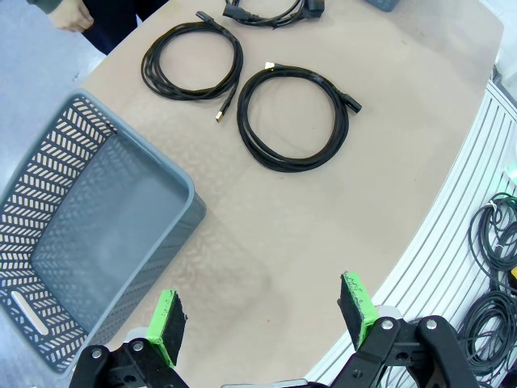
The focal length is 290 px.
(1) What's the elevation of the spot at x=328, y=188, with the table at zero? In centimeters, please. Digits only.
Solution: 0.0
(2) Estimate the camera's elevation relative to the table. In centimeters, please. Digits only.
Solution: 40.1
